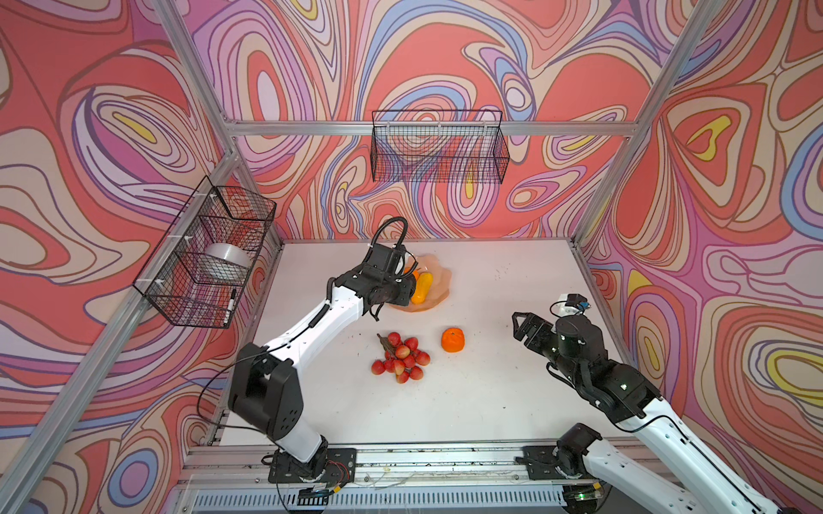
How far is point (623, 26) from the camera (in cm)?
76.6
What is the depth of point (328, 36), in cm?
77.9
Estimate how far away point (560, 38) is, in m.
0.789
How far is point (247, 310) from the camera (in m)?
1.060
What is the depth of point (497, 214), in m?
1.197
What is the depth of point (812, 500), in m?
0.533
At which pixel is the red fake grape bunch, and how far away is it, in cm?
(403, 358), 86.4 cm
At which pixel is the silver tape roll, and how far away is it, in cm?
(223, 256), 75.4 cm
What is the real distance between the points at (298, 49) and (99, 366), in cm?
80.7
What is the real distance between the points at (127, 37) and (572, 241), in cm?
141.8
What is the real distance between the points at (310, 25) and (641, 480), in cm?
118.1
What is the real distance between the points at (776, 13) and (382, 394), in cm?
115.9
